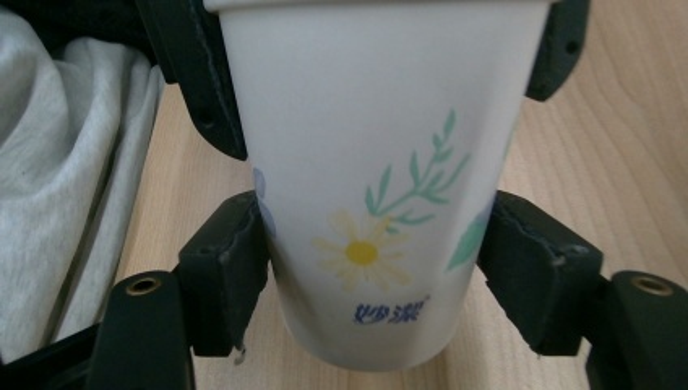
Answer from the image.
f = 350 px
1. distance camera the grey garment at (55,187)
17.4 cm
2. cup visible? True or false?
true
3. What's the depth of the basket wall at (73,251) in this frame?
I don't see the basket wall anywhere in the frame.
4. Depth reading at the surface at (75,280)?
17.3 cm
